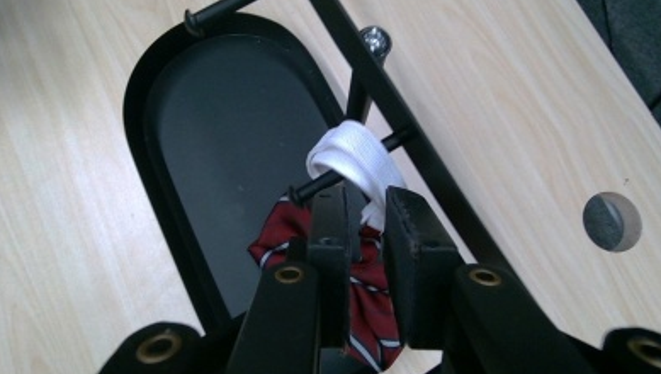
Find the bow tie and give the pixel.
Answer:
(364, 283)

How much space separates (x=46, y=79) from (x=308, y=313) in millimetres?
362

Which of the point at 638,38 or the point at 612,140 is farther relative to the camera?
the point at 638,38

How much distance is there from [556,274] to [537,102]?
0.14 m

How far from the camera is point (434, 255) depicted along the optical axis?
7.3cm

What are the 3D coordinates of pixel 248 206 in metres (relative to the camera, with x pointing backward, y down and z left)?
(-0.291, 0.015, 0.064)

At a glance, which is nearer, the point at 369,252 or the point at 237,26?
the point at 369,252

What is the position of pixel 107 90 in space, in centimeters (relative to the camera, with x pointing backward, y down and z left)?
(-30.9, -8.1, 18.8)

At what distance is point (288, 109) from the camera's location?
306 millimetres

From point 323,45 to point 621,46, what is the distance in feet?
3.94

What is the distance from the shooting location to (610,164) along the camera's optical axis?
30.7 cm

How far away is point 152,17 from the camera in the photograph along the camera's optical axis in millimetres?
323

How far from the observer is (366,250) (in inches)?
9.87

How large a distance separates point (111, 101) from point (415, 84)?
257mm

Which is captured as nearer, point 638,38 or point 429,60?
point 429,60

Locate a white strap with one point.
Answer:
[354, 158]

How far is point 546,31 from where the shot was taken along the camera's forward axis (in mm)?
328

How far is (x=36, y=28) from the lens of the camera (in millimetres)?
319

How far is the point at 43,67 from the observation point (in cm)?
31.2
